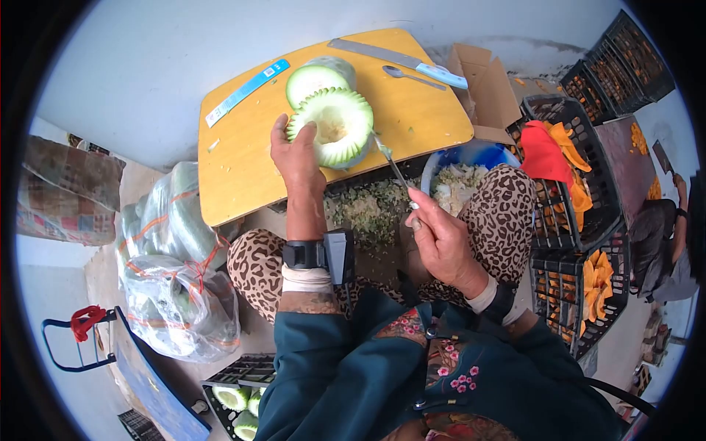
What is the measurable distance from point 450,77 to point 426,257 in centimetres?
39.7

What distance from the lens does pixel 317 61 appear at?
11.76 inches

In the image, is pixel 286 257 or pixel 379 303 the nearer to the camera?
pixel 286 257

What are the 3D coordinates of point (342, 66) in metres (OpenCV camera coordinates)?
(-0.031, -0.266, 0.306)

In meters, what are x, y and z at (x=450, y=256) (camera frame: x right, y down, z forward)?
(0.107, 0.035, 0.257)

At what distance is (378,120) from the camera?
40.3cm

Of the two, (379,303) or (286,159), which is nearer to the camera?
(286,159)

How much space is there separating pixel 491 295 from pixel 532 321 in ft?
0.326

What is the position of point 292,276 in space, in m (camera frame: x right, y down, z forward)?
(-0.089, 0.064, 0.277)

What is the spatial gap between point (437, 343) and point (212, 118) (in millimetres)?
635

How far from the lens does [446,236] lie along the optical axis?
0.252 meters

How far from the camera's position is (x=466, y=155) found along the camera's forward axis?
2.044 feet

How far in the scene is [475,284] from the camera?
267mm

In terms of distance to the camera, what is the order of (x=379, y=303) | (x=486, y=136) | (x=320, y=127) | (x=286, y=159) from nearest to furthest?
(x=286, y=159) < (x=320, y=127) < (x=379, y=303) < (x=486, y=136)

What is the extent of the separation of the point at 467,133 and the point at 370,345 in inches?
16.24

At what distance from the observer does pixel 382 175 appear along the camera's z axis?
66.9 centimetres

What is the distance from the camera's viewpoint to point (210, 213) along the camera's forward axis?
1.298 ft

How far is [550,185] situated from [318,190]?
2.056 feet

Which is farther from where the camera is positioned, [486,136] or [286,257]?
[486,136]

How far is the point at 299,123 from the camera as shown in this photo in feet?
0.965

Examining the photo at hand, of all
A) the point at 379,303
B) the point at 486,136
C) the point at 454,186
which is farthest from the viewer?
the point at 454,186

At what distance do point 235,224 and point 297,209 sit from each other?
482 millimetres

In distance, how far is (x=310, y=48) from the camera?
1.420 feet
